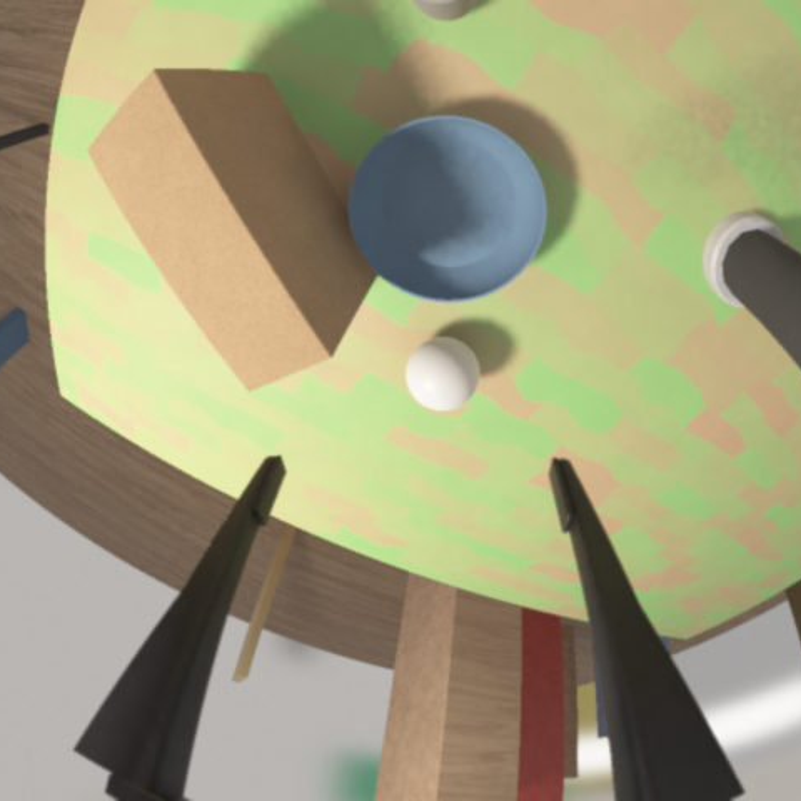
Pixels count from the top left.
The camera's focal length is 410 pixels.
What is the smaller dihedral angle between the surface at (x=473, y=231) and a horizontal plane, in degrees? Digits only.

0

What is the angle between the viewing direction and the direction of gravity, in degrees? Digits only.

41

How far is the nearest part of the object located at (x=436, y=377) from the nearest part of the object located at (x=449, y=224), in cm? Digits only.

4.1

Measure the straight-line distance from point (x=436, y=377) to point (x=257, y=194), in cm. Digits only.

19.9

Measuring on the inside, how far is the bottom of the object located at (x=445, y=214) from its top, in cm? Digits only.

3.2

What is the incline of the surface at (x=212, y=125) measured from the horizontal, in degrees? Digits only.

90

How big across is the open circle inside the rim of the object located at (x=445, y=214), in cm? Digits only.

14.0

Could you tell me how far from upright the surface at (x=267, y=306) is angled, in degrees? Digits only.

90

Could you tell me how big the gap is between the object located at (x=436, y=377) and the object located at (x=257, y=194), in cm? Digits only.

7.0

